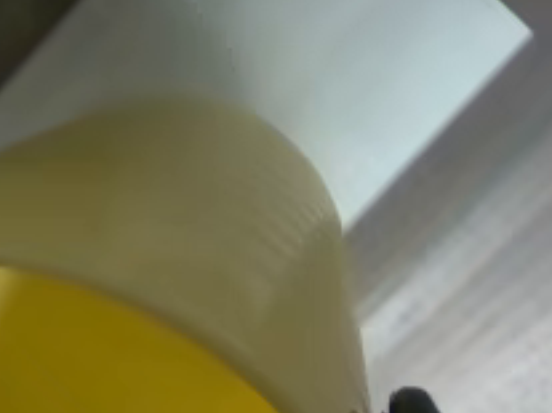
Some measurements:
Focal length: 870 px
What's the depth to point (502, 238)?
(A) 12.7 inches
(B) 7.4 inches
B
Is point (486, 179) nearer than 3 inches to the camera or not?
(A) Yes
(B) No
B
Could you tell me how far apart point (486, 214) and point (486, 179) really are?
0.3 inches
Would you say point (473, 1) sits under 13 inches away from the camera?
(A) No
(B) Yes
B
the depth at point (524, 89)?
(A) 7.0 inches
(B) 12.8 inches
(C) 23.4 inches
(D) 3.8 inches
A
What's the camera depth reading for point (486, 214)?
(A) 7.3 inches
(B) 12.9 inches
A
